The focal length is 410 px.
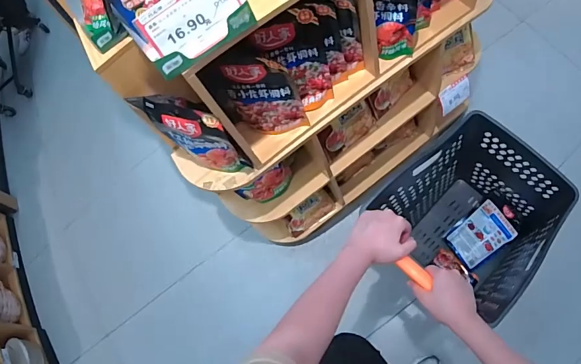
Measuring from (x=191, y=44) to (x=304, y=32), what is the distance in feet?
0.943

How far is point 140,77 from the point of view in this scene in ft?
2.413

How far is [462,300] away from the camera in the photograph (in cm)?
51.2

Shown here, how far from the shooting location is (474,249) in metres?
1.262

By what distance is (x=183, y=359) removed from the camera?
4.813 ft

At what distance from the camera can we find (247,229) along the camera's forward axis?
1.591 meters

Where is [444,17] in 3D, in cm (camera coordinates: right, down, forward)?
(39.9, -43.6, 95.5)

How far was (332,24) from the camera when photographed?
0.774 meters

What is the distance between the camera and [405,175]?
37.94 inches

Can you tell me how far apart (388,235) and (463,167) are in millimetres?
889

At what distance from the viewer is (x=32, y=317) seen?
1.782 m

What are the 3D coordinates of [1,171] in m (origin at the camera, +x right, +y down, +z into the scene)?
(-2.122, -0.051, 2.412)

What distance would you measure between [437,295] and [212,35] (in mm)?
500

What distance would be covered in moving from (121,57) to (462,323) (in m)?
0.719

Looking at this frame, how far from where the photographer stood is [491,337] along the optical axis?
0.441m

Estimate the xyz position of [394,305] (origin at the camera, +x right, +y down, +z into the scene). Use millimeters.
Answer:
(376, 461, 1421)
